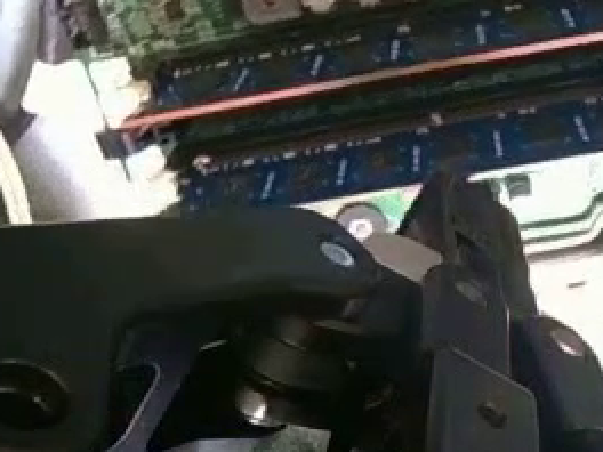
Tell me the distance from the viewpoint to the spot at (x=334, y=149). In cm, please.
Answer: 18.7 cm
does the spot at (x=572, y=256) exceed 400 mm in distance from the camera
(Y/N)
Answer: N
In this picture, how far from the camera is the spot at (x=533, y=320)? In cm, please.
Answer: 11.9 cm
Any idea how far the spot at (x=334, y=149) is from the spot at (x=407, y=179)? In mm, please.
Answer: 22 mm
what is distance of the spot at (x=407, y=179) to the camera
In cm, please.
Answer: 17.1 cm
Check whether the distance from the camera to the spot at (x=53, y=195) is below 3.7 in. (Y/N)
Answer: N
